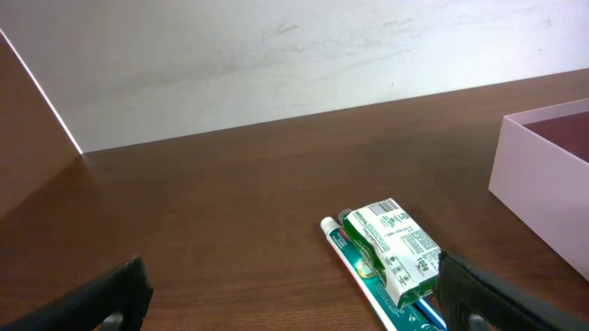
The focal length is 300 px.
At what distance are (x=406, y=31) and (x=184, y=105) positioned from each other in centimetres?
45.3

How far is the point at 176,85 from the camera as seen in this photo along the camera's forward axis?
596 mm

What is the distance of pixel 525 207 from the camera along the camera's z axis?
28.0cm

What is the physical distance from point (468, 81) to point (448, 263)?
0.60 m

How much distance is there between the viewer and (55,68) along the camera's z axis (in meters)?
0.58

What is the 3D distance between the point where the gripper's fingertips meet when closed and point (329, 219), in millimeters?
233

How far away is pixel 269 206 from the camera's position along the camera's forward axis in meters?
0.40

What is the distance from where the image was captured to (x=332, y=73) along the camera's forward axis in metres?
0.58

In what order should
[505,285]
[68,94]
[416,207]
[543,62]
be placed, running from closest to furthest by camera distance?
[505,285], [416,207], [543,62], [68,94]

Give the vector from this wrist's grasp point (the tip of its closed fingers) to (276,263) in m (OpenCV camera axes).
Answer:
(-0.019, 0.068, 0.216)

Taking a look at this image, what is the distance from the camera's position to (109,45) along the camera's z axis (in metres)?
0.56

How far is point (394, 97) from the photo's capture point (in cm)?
60.2

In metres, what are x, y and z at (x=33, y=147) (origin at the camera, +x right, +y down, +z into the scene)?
(-0.512, -0.036, 0.578)

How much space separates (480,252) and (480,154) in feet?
0.57

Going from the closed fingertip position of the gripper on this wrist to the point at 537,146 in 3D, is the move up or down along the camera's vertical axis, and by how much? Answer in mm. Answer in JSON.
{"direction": "up", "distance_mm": 50}

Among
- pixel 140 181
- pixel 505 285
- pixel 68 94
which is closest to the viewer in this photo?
pixel 505 285

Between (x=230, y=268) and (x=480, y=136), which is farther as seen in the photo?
(x=480, y=136)

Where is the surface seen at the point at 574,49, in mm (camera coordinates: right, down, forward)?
(512, -215, 544)

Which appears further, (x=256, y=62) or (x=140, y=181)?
(x=256, y=62)

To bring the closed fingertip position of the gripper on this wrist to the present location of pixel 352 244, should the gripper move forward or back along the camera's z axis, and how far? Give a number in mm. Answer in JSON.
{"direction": "forward", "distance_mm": 193}

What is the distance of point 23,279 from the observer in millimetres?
363

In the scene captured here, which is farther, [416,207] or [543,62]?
[543,62]

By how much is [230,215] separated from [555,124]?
378mm

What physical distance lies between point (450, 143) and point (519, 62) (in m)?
0.28

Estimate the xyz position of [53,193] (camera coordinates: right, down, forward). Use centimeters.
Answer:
(-44.3, 5.0, 54.2)

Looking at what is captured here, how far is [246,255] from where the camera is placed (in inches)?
12.98

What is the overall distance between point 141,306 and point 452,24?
24.34 inches
